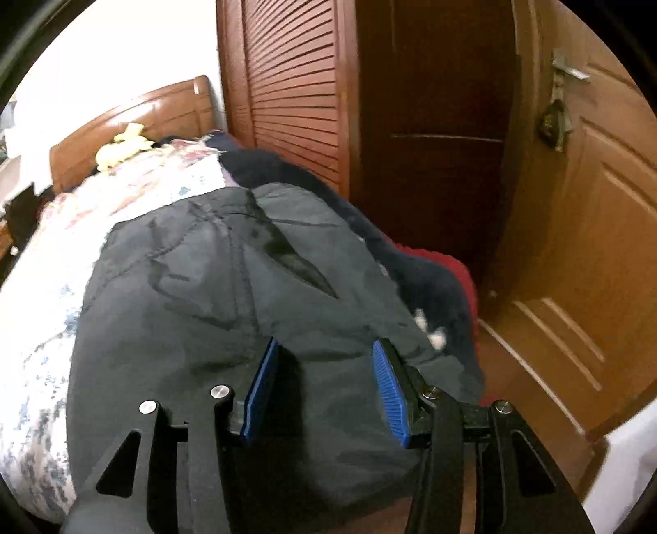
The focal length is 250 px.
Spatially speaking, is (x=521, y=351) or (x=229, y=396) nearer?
(x=229, y=396)

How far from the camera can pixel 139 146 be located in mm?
1167

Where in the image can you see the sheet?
(37, 329)

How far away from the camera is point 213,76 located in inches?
52.87

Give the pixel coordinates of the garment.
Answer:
(230, 296)

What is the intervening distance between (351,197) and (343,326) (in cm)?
41.8

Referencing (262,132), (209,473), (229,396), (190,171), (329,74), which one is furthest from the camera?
(262,132)

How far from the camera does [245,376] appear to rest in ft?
0.263

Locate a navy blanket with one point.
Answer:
[415,271]

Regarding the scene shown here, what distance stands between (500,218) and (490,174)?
0.537 feet

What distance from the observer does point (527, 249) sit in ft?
2.042

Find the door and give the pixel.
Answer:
[596, 206]

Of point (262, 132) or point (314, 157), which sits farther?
point (262, 132)

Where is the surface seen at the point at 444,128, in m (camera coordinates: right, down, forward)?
(0.267, -0.346, 0.462)

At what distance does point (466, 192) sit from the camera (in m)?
0.609

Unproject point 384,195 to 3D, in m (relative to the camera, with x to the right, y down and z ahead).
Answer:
(0.121, -0.179, 0.511)

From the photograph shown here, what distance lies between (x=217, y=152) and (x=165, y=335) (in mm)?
1009

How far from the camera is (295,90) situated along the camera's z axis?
50.4 centimetres

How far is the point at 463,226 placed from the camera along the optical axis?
0.687 metres

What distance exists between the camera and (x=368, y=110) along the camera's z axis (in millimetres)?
378

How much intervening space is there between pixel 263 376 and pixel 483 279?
0.961m
